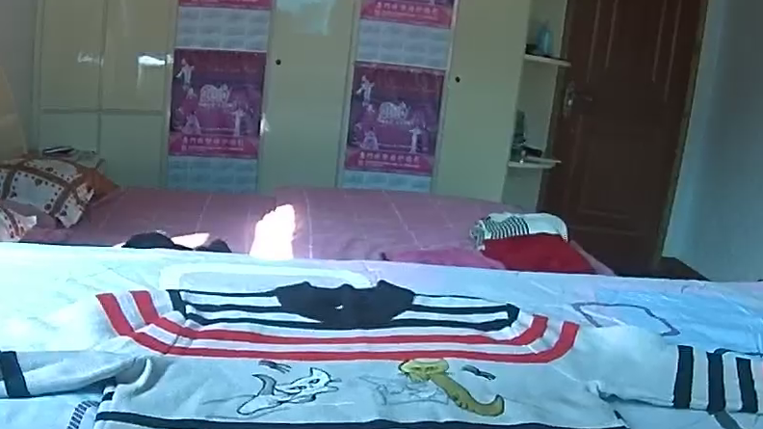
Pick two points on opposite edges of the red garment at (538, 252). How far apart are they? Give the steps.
Physical size ≈ 26.9 cm
Endpoints: (483, 250), (583, 254)
Size in the image = √((583 - 483)² + (254 - 250)²) = 100 px
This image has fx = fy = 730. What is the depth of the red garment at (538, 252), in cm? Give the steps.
Distance = focal length × physical size / size in the image = 730 × 26.9 / 100 = 196.4 cm
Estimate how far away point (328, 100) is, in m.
2.894
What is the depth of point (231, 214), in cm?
222.6
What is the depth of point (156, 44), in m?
2.669
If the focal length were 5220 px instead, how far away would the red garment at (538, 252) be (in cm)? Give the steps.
Distance = focal length × physical size / size in the image = 5220 × 26.9 / 100 = 1404.2 cm
